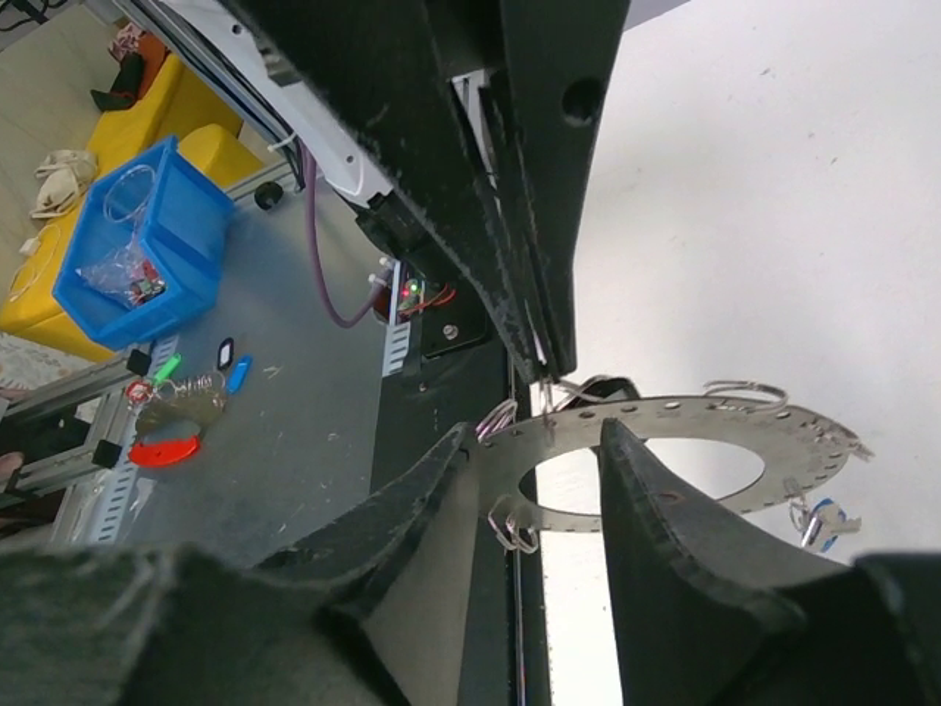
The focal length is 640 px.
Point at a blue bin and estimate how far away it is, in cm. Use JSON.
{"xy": [187, 214], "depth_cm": 79.8}
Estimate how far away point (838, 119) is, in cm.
51.0
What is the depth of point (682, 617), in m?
0.065
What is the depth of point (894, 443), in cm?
37.4
